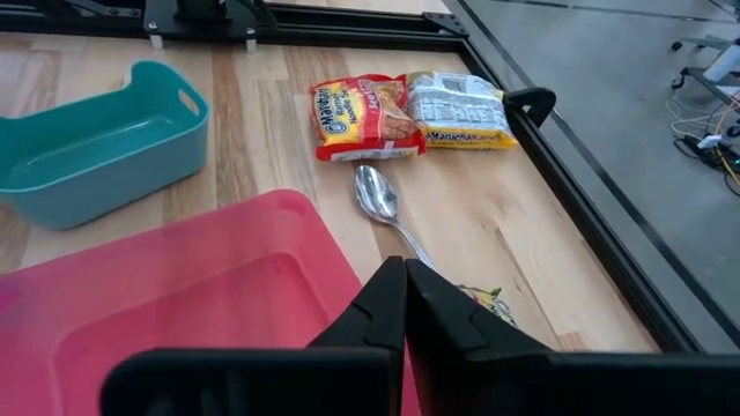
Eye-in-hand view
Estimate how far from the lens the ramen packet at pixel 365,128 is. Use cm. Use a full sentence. Relative to the camera, the ramen packet at pixel 365,128 sits at a depth of 36.8 centimeters.
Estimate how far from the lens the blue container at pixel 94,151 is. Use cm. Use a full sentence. Relative to the camera, the blue container at pixel 94,151 sits at a depth of 33.1 centimeters.
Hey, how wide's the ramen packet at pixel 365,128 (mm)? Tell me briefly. The ramen packet at pixel 365,128 is roughly 93 millimeters across.
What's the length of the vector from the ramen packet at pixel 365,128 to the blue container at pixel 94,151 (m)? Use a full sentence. The segment joining the ramen packet at pixel 365,128 and the blue container at pixel 94,151 has a length of 0.245 meters.
